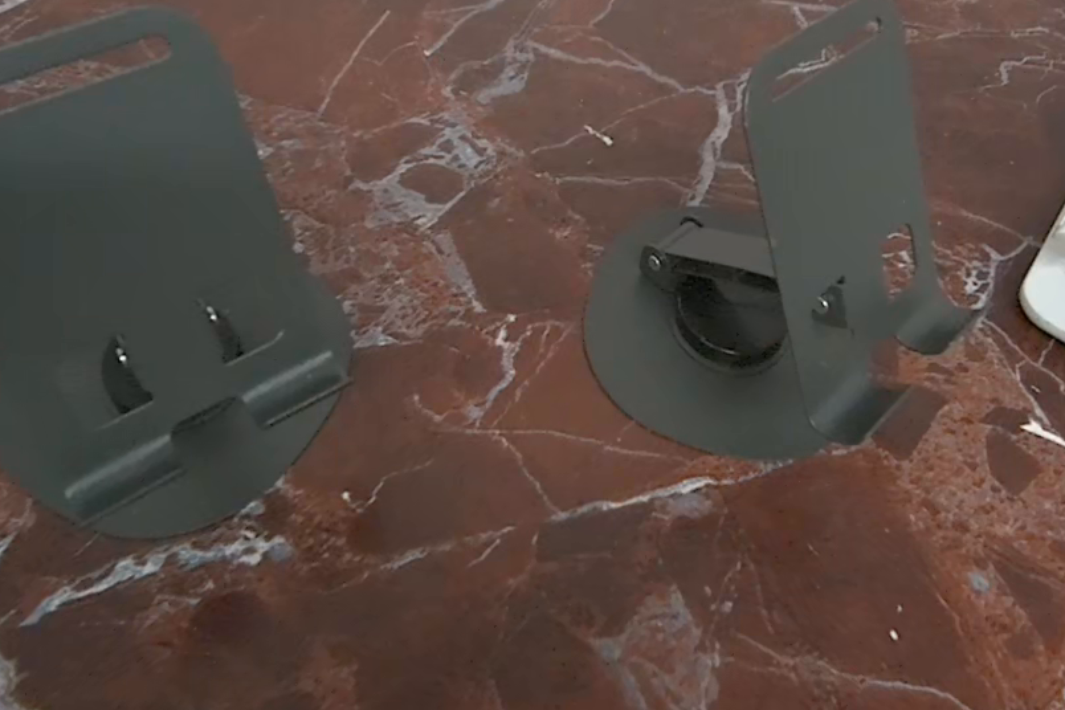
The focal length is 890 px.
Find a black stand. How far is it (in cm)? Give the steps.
Position in the image: (158, 327)
Endpoints: (30, 40), (225, 517)
Span in pixels = sqrt((225 - 30)^2 + (517 - 40)^2) = 515 px
Physical span ≈ 11.0 cm
Depth = focal length * physical span / span in pixels = 890 * 11.0 / 515 = 19.0 cm
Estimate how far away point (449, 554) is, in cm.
21.1
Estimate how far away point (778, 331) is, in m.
0.251
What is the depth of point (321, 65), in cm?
31.3
